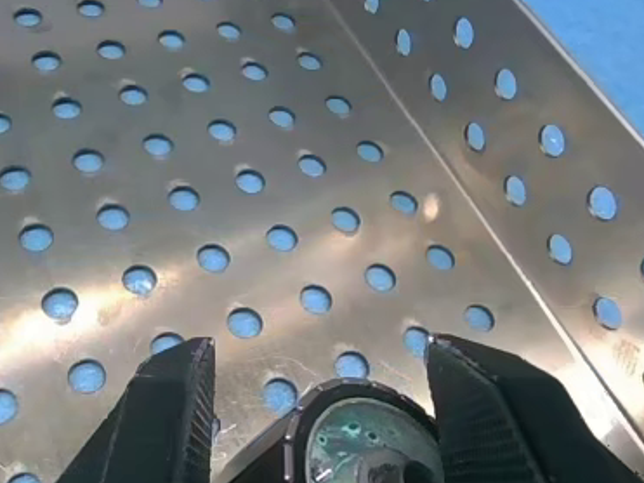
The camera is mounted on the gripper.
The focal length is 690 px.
### How far apart, point to point, are the surface at column 533, row 223 and the surface at column 365, row 186? Answer in centimetres.
4.2 cm

### i need the depth for the surface at column 606, row 54
Answer in centimetres.
25.0 cm

### Report the depth value at the surface at column 627, row 153. Answer in centimetres.
15.6 cm

### Estimate the distance between the camera and the surface at column 533, row 223. Answer in centimetres.
17.6 cm

### Depth estimate for the surface at column 356, row 287, please. Answer in centimetres.
16.4 cm

### How far from the camera would you say the surface at column 327, row 292 is? Answer in centimetres.
16.2 cm

